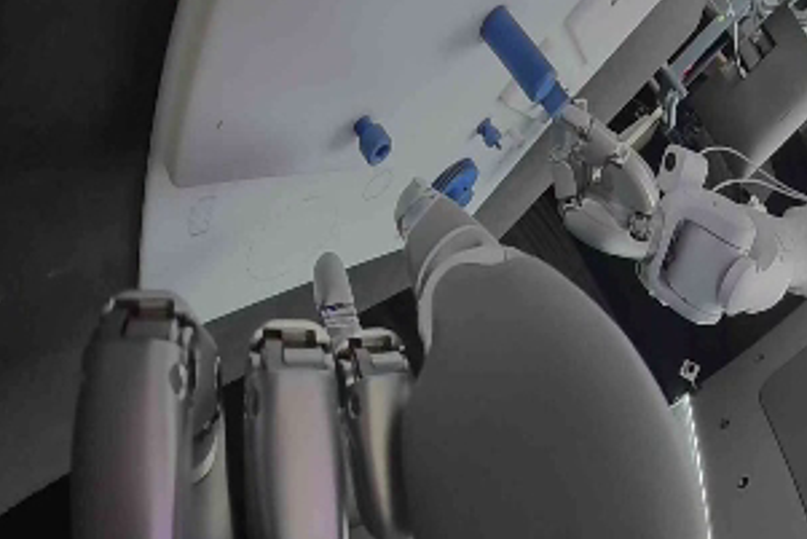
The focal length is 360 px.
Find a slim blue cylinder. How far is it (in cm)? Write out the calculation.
Location: (529, 65)
Edges: (488, 14), (548, 93)
Span in pixels = √((548 − 488)² + (93 − 14)²) = 99 px
True span ≈ 4.0 cm
Distance from the camera = focal length × true span ÷ span in pixels = 360 × 4.0 ÷ 99 = 14.5 cm
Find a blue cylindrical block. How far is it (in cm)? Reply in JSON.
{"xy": [371, 138], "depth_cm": 13.8}
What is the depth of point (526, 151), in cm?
42.3
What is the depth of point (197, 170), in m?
0.099
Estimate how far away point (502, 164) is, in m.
0.376
